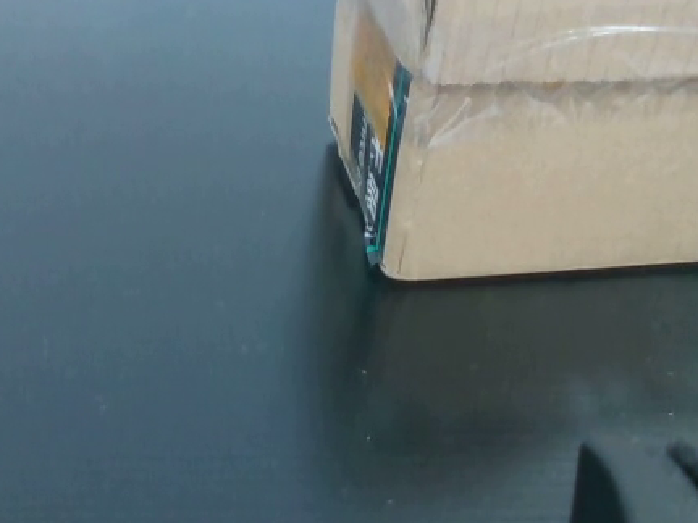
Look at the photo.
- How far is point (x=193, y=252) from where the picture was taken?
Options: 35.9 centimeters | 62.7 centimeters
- 35.9 centimeters
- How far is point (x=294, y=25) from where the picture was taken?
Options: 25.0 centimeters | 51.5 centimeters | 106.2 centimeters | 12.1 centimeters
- 51.5 centimeters
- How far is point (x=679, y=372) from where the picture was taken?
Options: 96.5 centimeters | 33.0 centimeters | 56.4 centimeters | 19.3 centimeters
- 33.0 centimeters
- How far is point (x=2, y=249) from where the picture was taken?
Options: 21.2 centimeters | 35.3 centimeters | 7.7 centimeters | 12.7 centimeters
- 35.3 centimeters
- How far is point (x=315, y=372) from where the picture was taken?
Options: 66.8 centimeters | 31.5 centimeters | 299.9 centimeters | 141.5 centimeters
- 31.5 centimeters
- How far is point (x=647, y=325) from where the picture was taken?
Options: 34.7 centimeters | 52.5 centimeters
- 34.7 centimeters
